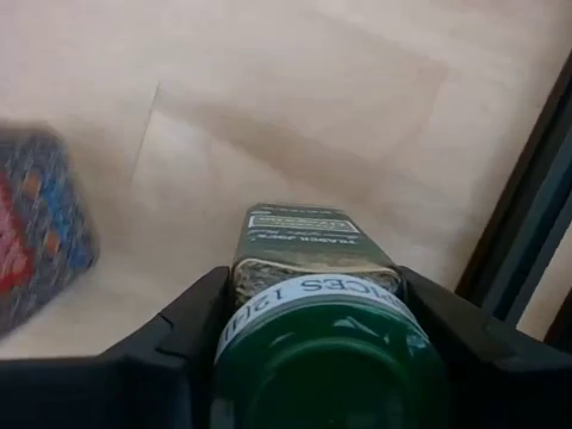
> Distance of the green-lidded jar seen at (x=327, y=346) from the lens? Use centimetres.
6.2 centimetres
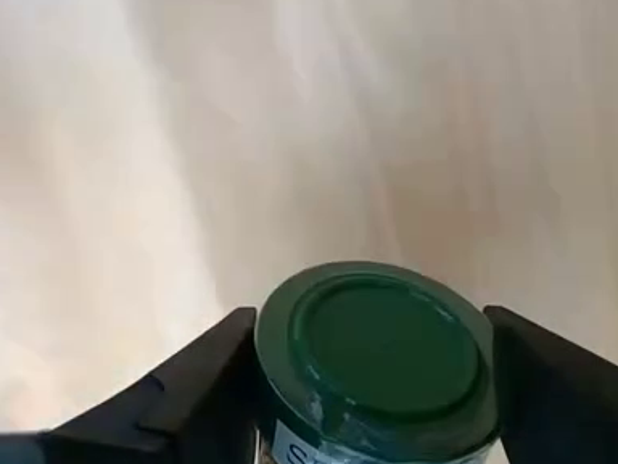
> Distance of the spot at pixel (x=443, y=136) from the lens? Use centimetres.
17.1 centimetres
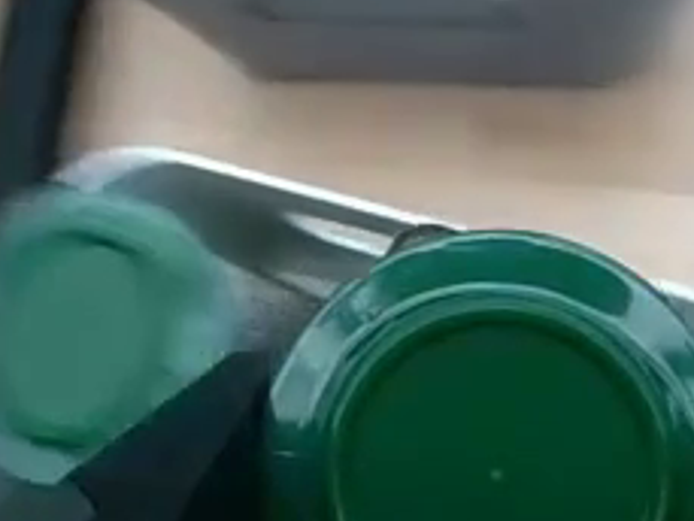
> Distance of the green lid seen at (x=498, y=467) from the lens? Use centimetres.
8.6 centimetres
